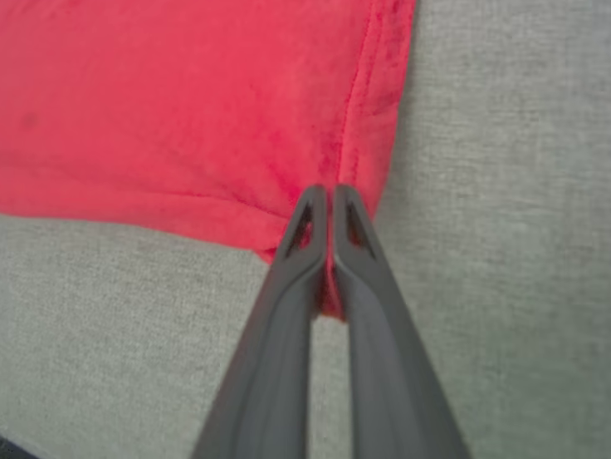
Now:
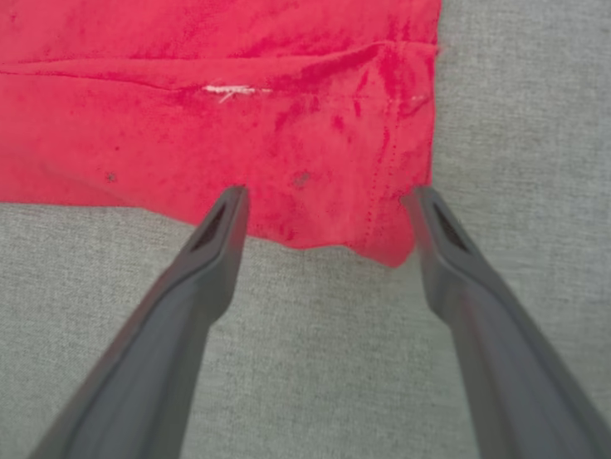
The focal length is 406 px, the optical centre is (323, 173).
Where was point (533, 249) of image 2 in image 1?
[542, 186]
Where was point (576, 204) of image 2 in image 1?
[596, 132]
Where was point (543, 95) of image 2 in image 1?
[548, 17]
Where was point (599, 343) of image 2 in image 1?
out of view
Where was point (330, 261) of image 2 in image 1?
hidden
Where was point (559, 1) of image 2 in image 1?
out of view
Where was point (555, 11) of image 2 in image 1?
out of view
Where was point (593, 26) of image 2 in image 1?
out of view
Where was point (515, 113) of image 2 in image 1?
[514, 39]
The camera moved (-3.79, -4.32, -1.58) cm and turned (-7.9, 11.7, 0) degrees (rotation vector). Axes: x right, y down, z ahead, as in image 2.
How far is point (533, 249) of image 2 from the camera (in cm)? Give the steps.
In image 1: (542, 186)
Lens distortion: small
With the camera's turn undone = (542, 186) rotated by (7.9, -11.7, 0) degrees = (445, 131)
Parallax in y = 131 − 249 = -118 px
Pixels from centre = 131 − 173 = -42 px
Depth = (focal length × move down − pixels from centre × move ahead) / parallax = (406 × (-4.32) − (-42) × (-1.58)) / (-118) = (-1753.92 − 66.36) / (-118) = -1820.28 / (-118) = 15.4 cm
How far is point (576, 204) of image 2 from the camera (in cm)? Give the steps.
In image 1: (596, 132)
Lens distortion: small
With the camera's turn undone = (596, 132) rotated by (7.9, -11.7, 0) degrees = (493, 82)
Parallax in y = 82 − 204 = -122 px
Pixels from centre = 82 − 173 = -91 px
Depth = (focal length × move down − pixels from centre × move ahead) / parallax = (406 × (-4.32) − (-91) × (-1.58)) / (-122) = (-1753.92 − 143.78) / (-122) = -1897.7 / (-122) = 15.6 cm
